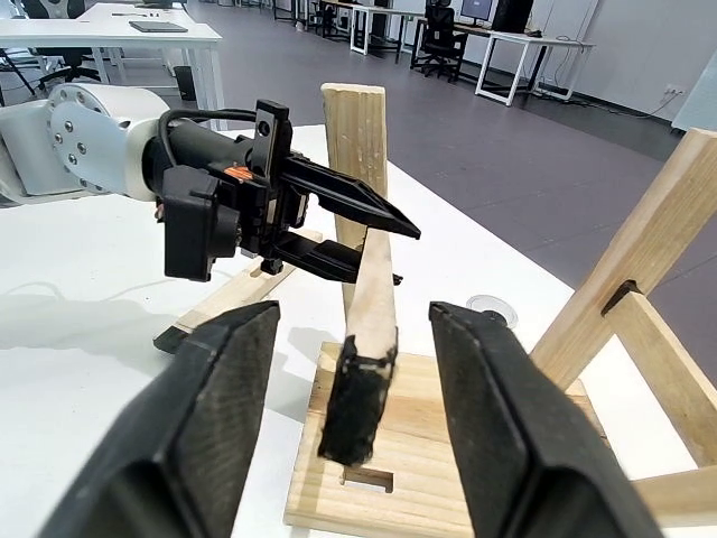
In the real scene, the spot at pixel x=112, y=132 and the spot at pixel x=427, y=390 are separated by 27 cm, point to point.
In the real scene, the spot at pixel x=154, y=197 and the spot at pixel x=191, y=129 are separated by 5 cm, point to point.
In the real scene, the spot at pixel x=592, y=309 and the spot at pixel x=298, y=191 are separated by 21 cm, point to point.
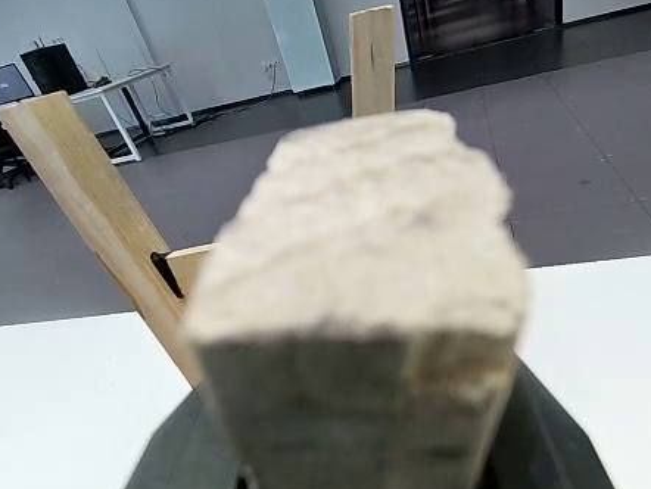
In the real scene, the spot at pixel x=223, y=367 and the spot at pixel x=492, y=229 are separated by 4 cm, point to point.
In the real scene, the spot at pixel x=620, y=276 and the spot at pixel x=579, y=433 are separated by 31 cm, point to point.
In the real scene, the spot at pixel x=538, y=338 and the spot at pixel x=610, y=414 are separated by 7 cm, point to point.
